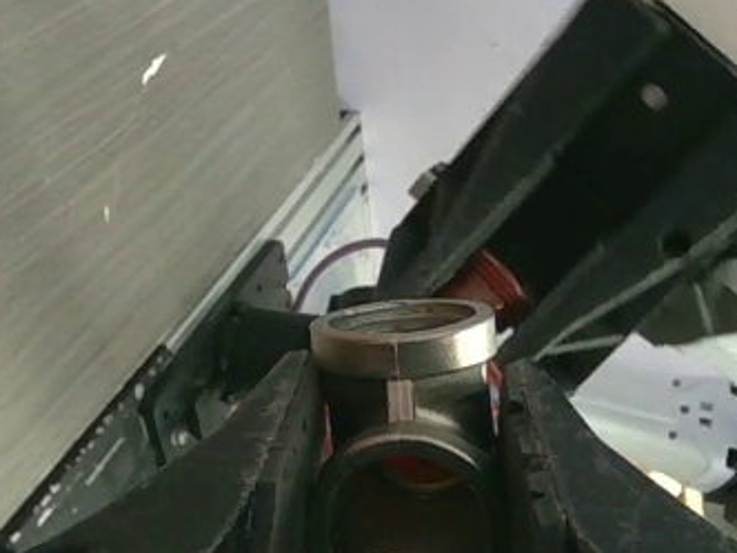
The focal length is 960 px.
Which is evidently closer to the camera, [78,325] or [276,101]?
[78,325]

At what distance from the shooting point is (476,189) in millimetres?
241

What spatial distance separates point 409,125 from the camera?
2.775 feet

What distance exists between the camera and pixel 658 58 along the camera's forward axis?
0.246 metres

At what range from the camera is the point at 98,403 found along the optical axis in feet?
1.697

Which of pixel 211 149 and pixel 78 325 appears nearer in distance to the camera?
pixel 78 325

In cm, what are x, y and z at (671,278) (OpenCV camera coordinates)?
(8.4, 0.1, 26.1)

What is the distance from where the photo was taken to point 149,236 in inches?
21.71

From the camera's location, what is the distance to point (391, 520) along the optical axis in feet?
0.397

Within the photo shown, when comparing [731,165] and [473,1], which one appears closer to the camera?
[731,165]

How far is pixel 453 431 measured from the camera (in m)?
0.121

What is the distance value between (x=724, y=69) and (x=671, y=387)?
0.369 metres

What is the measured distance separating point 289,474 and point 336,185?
2.400 ft

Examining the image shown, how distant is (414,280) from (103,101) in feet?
1.043

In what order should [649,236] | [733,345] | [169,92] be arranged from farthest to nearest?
[169,92] → [733,345] → [649,236]

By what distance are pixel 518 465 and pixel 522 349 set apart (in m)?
0.130

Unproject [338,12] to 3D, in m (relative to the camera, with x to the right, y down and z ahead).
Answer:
(-0.024, -0.223, 0.809)

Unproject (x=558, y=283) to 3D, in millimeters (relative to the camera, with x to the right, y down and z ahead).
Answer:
(52, 2, 260)

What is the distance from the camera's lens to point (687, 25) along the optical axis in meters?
0.251

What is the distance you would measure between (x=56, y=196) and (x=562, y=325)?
312mm

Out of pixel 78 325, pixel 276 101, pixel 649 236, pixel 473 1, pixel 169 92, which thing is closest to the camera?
pixel 649 236

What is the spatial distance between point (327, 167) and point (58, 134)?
364 mm

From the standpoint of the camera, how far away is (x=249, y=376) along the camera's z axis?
2.052ft
